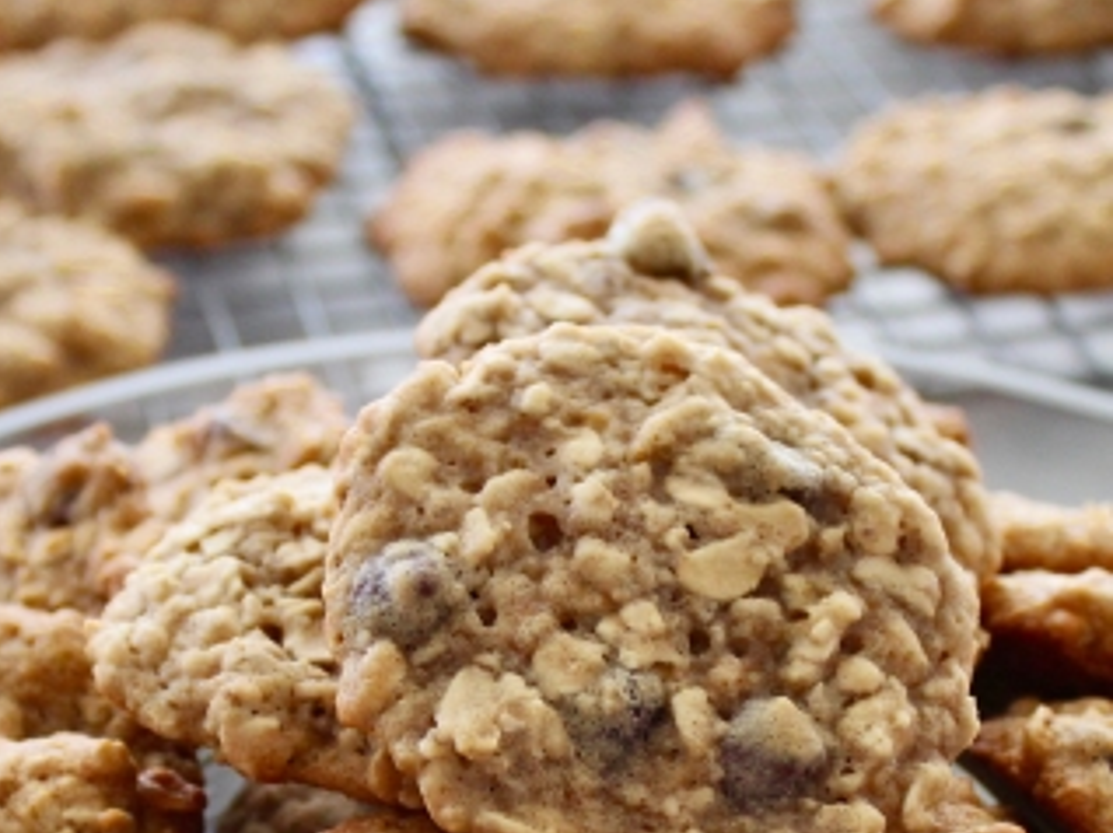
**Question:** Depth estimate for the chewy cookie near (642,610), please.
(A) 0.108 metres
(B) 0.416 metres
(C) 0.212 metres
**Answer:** (B) 0.416 metres

